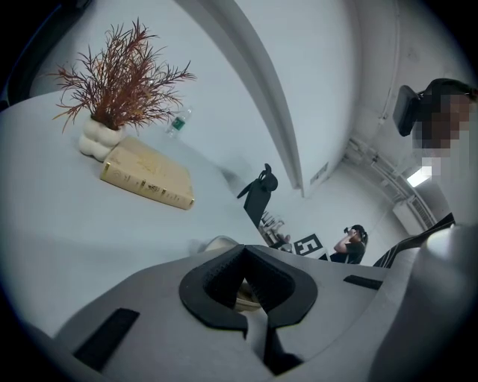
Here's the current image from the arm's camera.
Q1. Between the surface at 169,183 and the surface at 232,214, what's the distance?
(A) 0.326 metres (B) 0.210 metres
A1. A

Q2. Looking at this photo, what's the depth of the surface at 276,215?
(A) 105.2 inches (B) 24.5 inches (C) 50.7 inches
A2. A

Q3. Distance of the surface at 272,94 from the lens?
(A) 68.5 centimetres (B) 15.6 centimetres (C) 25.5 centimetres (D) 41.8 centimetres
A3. A

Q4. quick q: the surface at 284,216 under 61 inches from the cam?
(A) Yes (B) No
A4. B

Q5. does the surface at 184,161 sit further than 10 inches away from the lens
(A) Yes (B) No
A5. A

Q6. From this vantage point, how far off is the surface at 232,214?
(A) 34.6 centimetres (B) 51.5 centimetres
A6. B

